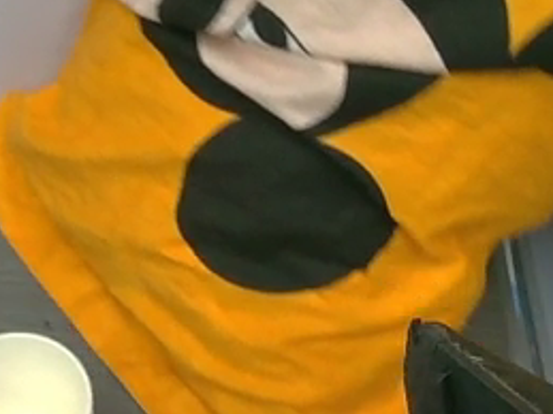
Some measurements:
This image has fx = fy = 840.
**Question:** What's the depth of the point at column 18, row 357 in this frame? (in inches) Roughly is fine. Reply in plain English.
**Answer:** Along the camera's viewing axis, the point at column 18, row 357 is 18 inches out.

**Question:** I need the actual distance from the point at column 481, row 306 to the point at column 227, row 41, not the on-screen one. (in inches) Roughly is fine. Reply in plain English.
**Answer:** distance from the point at column 481, row 306 to the point at column 227, row 41 is roughly 14 inches

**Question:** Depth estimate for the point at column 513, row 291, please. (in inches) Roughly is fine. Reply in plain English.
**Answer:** As far as I can tell, the point at column 513, row 291 is 30 inches from the camera.

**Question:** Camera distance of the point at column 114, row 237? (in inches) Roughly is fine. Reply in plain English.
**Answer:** Measured from the camera, the point at column 114, row 237 is 23 inches away.

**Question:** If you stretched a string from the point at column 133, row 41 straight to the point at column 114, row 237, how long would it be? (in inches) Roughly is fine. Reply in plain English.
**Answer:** The segment joining the point at column 133, row 41 and the point at column 114, row 237 has a length of 5 inches.

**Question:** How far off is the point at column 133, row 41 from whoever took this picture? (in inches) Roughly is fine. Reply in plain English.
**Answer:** In camera coordinates, the point at column 133, row 41 has a depth of 22 inches.

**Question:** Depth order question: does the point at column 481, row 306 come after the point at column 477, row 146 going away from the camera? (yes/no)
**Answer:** Yes

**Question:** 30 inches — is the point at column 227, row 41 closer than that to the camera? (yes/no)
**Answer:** Yes

